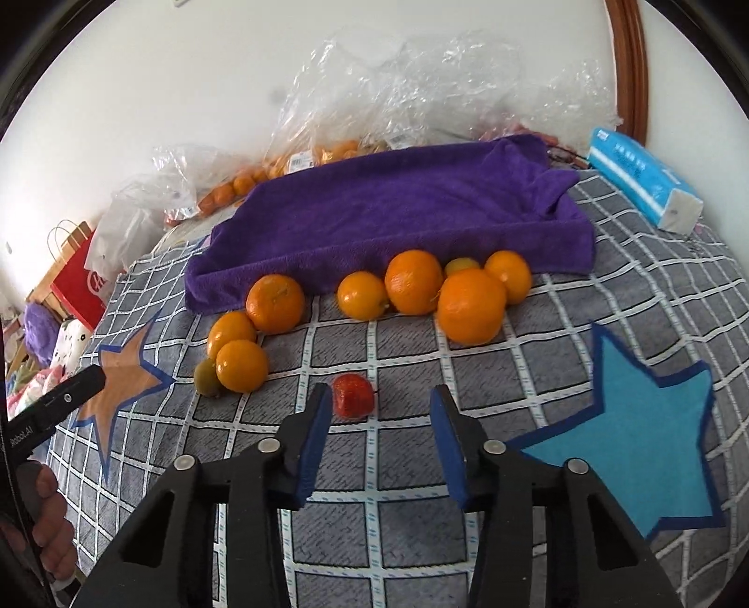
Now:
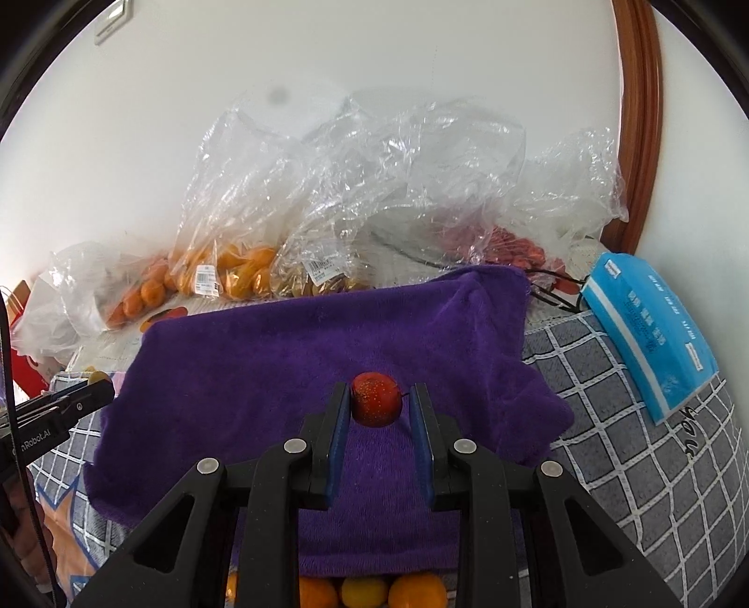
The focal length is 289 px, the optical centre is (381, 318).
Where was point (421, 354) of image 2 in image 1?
[476, 177]
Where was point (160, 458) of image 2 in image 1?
[266, 255]
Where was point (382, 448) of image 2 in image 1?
[458, 214]
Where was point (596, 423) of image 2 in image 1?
[608, 216]
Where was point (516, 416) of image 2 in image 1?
[543, 183]
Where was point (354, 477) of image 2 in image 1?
[440, 228]
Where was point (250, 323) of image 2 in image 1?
[349, 169]
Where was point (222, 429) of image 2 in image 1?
[329, 224]
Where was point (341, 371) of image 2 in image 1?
[422, 186]
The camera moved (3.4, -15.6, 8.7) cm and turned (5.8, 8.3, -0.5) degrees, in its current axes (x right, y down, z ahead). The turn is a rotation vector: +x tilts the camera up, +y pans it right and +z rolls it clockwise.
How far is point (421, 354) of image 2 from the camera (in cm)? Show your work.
In image 1: (476, 177)
Lens distortion: too large to triangulate
Depth ~ 22.6 cm
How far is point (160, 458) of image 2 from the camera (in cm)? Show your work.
In image 1: (266, 255)
Lens distortion: too large to triangulate
Depth ~ 16.8 cm
